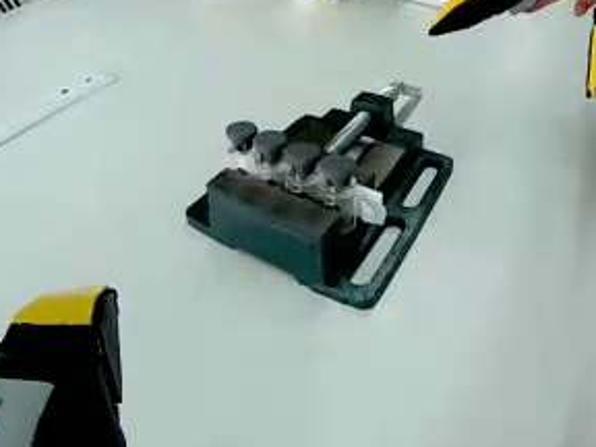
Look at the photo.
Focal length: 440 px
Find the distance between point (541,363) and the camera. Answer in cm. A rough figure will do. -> 20
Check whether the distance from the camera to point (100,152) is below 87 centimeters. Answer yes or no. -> Yes
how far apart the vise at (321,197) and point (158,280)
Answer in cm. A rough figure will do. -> 11
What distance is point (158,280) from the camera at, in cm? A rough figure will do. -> 25
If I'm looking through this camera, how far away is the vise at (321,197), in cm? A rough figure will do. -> 24
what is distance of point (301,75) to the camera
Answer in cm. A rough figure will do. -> 45
